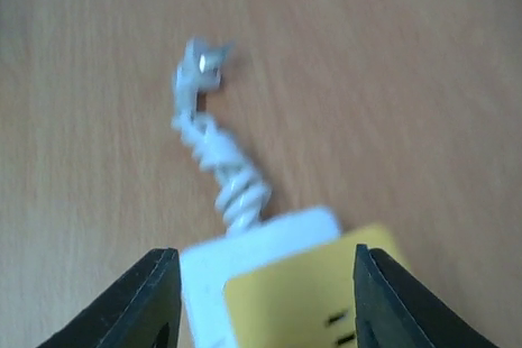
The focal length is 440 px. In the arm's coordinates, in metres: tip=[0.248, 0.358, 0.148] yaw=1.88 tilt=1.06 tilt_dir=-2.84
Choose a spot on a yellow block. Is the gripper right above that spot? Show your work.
Yellow block: at (291, 309)
Where the gripper would land: (264, 315)
Error right in the image ≈ 0.008 m
Error up in the image ≈ 0.002 m
Image right, in the arm's axes = (cos(yaw), sin(yaw)) = (cos(1.88), sin(1.88)) = (-0.304, 0.953)
Image up, in the arm's axes = (-sin(yaw), cos(yaw)) = (-0.953, -0.304)
Move = error right × image right + error up × image up = 0.008 × (-0.304, 0.953) + 0.002 × (-0.953, -0.304) = (-0.004, 0.007) m
Goal = tip + move = (0.248, 0.358) + (-0.004, 0.007) = (0.244, 0.365) m
Length of the move = √((-0.004)² + 0.007²) = 0.008 m
Lined up (within 0.02 m)? 0.008 < 0.02, so yes
